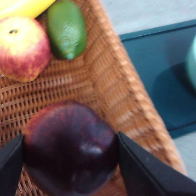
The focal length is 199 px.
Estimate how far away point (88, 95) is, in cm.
25.8
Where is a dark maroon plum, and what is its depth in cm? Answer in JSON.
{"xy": [70, 154], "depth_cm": 10.1}
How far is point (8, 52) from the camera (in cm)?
20.4
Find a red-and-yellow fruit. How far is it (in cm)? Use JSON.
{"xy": [19, 47], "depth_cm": 20.5}
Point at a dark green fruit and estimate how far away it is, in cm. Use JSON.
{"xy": [67, 29], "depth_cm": 23.9}
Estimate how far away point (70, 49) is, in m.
0.241
